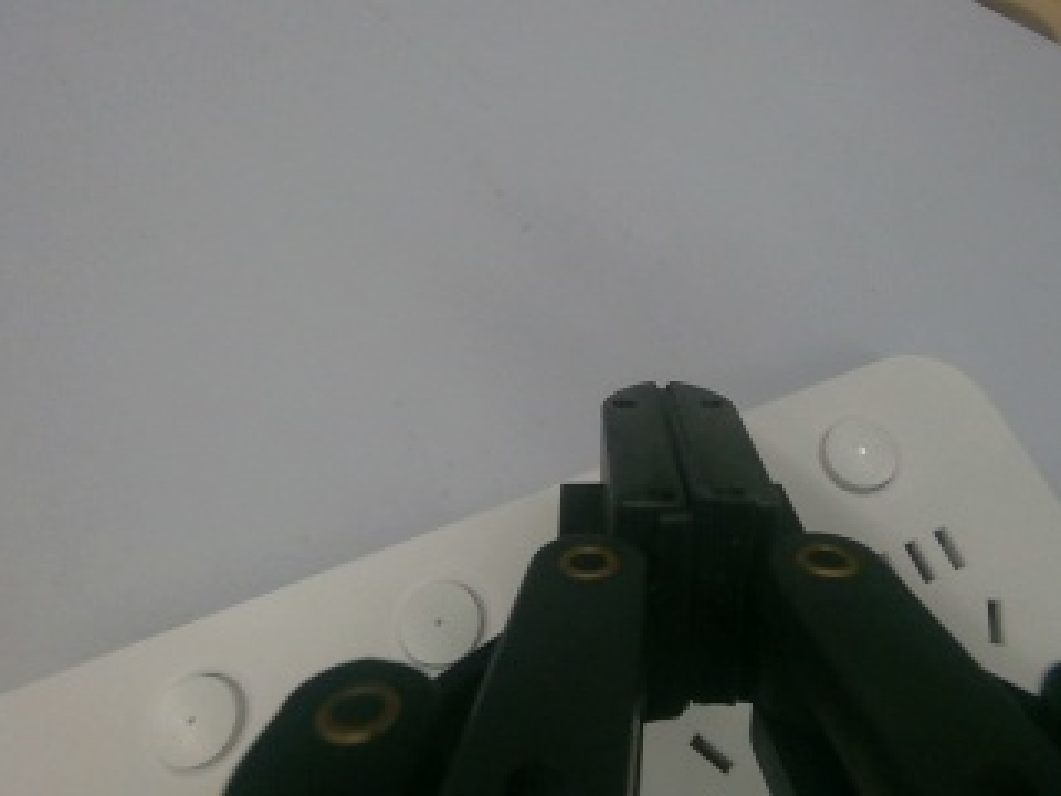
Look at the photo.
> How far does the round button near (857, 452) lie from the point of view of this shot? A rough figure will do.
Approximately 5 in.
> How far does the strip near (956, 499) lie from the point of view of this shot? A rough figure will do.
Approximately 5 in.
